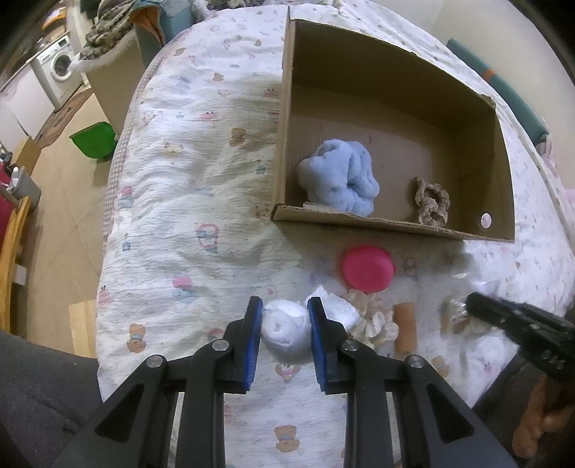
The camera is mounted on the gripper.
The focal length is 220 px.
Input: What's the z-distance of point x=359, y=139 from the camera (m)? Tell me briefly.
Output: The distance from the camera to point x=359, y=139 is 0.233 metres.
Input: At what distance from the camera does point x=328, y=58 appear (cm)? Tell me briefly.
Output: The camera is separated from point x=328, y=58 by 16.9 centimetres.
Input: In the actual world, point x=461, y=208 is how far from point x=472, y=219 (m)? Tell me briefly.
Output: The direct distance between point x=461, y=208 and point x=472, y=219 works out to 0.025 metres.
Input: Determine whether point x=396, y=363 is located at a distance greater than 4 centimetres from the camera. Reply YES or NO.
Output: YES.
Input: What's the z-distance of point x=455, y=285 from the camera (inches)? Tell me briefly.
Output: Point x=455, y=285 has a depth from the camera of 7.9 inches.
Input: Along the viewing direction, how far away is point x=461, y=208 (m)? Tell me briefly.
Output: The camera is separated from point x=461, y=208 by 0.245 metres.
